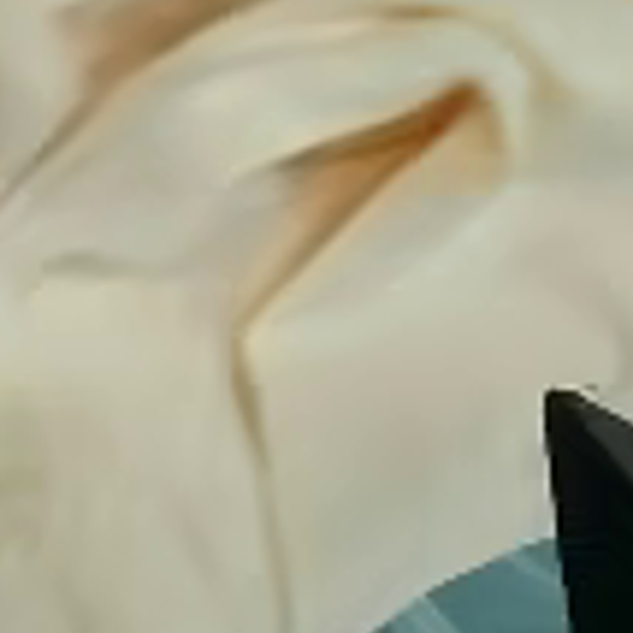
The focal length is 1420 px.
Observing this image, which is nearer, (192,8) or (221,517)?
(192,8)

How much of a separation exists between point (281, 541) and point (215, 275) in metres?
0.077

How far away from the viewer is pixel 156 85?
0.781ft

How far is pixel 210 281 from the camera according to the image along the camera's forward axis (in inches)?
10.48

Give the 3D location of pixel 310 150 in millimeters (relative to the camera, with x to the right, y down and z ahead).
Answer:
(-1, -31, 261)

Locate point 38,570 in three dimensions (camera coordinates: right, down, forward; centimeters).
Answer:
(-5.5, 5.0, 28.3)

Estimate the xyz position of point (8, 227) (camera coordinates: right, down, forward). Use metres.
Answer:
(-0.052, -0.015, 0.238)

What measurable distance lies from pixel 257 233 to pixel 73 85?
5.1 centimetres

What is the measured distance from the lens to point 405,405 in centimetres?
31.1

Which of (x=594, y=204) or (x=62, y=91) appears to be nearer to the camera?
(x=62, y=91)

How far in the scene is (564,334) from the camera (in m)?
0.325

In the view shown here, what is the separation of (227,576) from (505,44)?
0.423ft

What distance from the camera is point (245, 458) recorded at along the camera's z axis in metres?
0.295

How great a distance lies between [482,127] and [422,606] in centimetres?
13.4

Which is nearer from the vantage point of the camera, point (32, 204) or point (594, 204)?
point (32, 204)

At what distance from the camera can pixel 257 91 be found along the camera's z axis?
247mm

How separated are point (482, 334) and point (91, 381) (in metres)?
0.091

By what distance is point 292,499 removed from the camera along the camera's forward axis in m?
0.309

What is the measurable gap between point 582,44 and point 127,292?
0.339 feet

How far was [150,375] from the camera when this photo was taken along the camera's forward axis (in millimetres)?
270

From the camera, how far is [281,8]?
0.796ft
